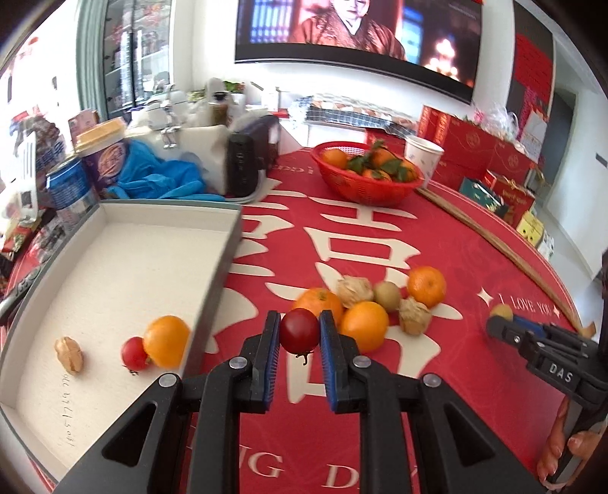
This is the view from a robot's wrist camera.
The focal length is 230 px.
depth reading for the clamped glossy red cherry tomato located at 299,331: 10.6 cm.
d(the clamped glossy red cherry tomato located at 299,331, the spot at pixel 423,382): 6.0 cm.
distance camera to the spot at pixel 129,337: 14.2 cm.
